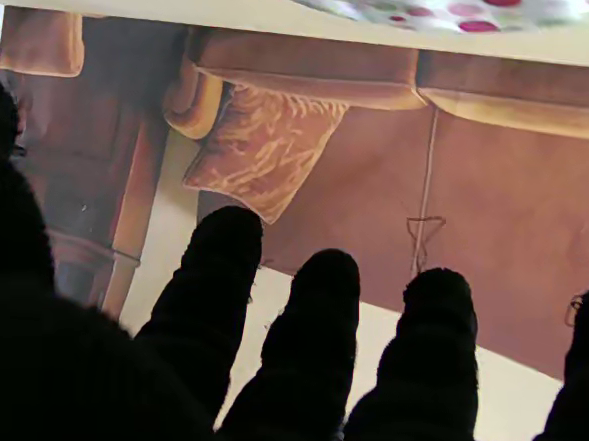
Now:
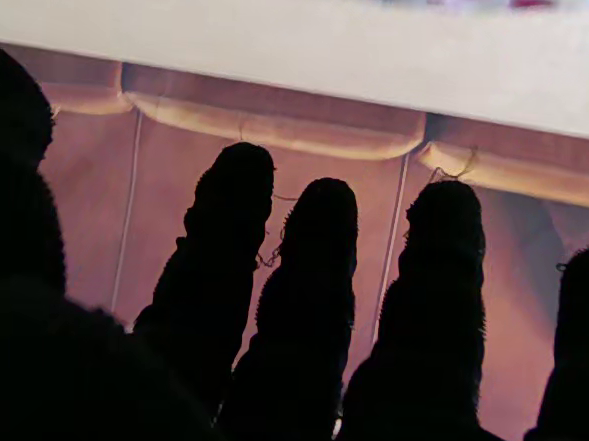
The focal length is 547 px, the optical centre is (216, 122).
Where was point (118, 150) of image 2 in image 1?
[406, 147]
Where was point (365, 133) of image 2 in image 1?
out of view
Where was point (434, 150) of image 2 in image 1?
out of view
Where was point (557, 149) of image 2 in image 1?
out of view
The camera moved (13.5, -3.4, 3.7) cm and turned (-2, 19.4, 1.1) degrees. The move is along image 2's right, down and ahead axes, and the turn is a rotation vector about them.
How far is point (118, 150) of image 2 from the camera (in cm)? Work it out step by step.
In image 1: (406, 147)
Lens distortion: small
Without the rotation = (406, 147) rotated by (2, -19.4, -1.1) degrees = (214, 125)
Disparity in x = 214 − 118 = 96 px
Pixels from centre = 214 − 216 = -2 px
Depth = (focal length × move right − pixels from centre × move ahead) ÷ disparity = (547 × 13.5 − (-2) × 3.7) ÷ 96 = (7384.5 − (-7.4)) ÷ 96 = 7391.9 ÷ 96 = 77.0 cm
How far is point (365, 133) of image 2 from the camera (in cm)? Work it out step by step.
In image 1: out of view, so can't triangulate
Depth by eye ≈ 61.9 cm
